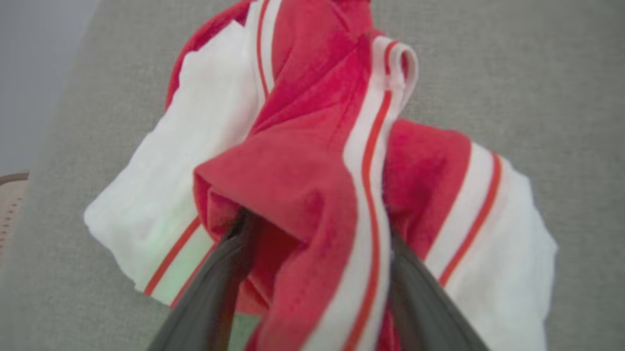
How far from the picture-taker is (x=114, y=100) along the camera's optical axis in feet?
0.64

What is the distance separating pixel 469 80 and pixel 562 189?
8.8 centimetres

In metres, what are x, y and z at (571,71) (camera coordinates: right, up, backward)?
(0.184, 0.069, -0.161)

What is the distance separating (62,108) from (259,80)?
7.95 inches

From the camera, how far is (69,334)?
0.15m

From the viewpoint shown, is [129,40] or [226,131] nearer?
[226,131]

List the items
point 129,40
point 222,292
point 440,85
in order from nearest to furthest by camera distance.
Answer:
point 222,292 → point 440,85 → point 129,40

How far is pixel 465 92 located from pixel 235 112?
15.0cm

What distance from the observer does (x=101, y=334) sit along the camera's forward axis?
147mm

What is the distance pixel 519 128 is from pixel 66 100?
0.35m

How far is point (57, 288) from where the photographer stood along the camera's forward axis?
160mm

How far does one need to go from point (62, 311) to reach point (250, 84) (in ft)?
0.67

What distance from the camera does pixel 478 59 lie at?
16.9 centimetres

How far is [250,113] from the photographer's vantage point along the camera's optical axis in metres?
0.13

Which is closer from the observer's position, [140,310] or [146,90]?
[140,310]

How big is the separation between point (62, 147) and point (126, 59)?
0.09 meters

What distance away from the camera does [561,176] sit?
0.455 feet

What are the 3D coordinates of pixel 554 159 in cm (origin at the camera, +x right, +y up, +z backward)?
(14.9, 0.6, -14.2)

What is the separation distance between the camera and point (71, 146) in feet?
0.62

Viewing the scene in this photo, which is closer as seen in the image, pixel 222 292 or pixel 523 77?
pixel 222 292

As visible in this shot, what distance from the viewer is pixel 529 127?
0.15 m

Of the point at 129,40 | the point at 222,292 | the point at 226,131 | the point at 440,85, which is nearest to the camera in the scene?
the point at 222,292

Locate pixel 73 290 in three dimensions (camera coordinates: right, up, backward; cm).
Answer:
(-16.5, -8.4, -15.7)
